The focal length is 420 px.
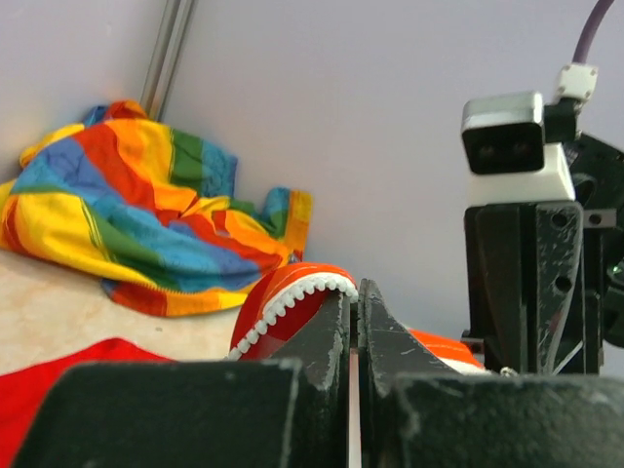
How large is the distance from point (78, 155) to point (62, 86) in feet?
0.341

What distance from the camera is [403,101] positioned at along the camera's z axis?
63.1 cm

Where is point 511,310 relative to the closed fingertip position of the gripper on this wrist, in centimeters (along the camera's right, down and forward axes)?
(8.4, 1.9, 5.3)

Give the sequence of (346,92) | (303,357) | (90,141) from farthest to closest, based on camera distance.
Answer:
(346,92) > (90,141) > (303,357)

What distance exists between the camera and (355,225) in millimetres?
708

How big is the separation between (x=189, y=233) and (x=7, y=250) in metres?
0.177

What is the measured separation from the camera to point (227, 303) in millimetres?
490

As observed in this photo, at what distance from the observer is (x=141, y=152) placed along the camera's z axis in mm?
634

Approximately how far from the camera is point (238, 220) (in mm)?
655

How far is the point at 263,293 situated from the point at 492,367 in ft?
0.521

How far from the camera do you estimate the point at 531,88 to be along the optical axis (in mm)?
575

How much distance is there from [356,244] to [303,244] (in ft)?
0.296

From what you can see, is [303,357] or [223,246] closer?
[303,357]

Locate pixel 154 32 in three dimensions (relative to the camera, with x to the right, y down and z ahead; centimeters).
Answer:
(-23.8, -30.6, 66.3)

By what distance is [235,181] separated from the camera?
74.4cm

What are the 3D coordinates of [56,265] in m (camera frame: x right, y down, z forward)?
(-0.265, 0.033, 0.465)

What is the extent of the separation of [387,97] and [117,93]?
0.404 meters

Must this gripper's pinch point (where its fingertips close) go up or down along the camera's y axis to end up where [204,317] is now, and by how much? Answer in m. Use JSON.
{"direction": "down", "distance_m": 0.073}

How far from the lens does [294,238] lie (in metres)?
0.724

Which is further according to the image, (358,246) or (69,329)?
(358,246)

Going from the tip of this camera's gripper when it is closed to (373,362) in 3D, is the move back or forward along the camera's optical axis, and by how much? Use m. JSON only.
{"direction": "back", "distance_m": 0.072}

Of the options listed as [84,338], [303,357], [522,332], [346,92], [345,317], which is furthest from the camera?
[346,92]

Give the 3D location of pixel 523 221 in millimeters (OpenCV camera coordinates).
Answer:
(112, -6, 213)

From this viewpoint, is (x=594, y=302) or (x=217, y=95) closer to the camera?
(x=594, y=302)

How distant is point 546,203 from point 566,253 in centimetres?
3.0

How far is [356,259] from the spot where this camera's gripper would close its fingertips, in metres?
0.579

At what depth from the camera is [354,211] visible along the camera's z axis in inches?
27.61
